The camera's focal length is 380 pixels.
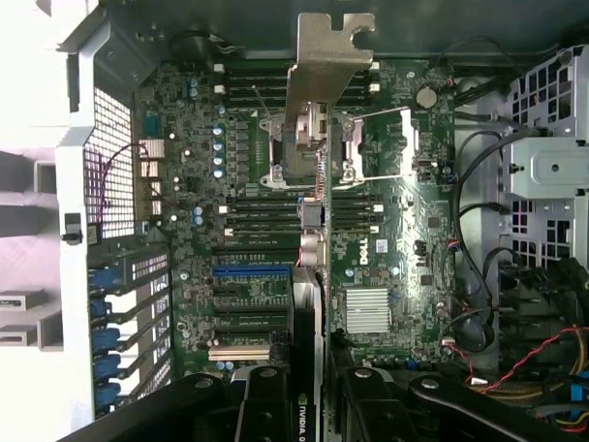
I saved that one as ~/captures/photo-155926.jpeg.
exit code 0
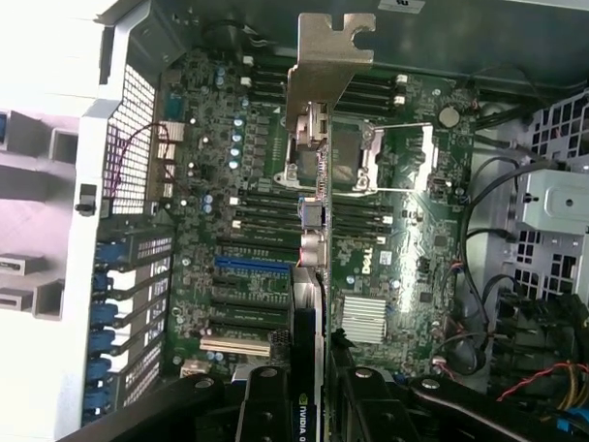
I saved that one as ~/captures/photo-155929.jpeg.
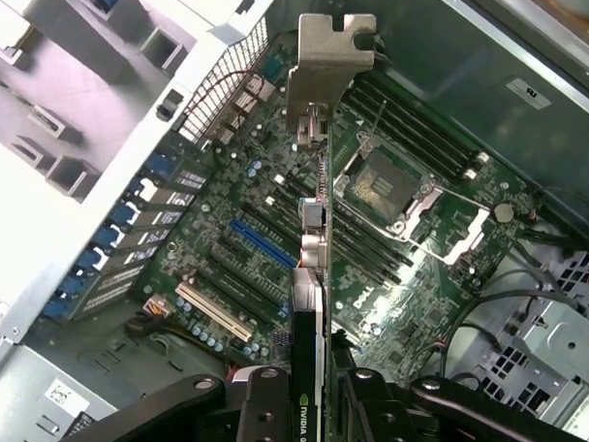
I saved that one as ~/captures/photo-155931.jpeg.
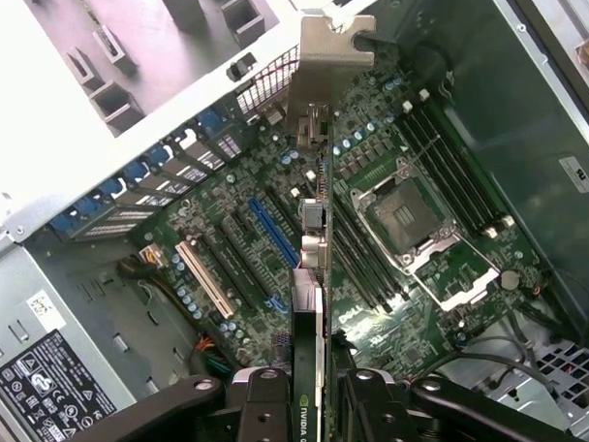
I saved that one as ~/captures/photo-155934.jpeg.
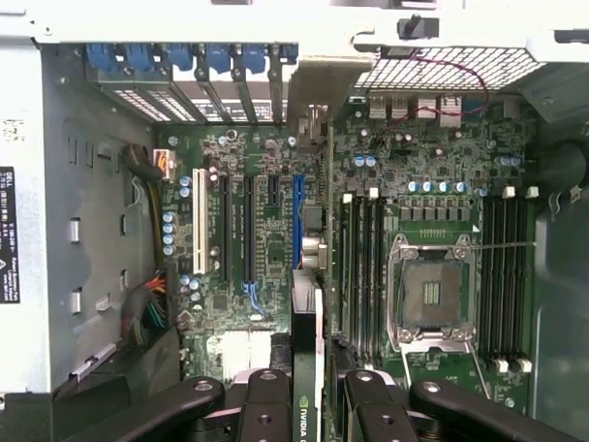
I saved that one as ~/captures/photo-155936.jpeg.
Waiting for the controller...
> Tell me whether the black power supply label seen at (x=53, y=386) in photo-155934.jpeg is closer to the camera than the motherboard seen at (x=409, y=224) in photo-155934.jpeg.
yes
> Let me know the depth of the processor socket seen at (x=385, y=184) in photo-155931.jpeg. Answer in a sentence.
The camera is 37.9 cm from the processor socket seen at (x=385, y=184) in photo-155931.jpeg.
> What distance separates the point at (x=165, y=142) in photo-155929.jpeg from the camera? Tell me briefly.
About 34.7 cm.
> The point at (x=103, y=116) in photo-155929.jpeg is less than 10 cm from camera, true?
no
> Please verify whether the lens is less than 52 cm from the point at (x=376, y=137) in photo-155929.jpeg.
yes
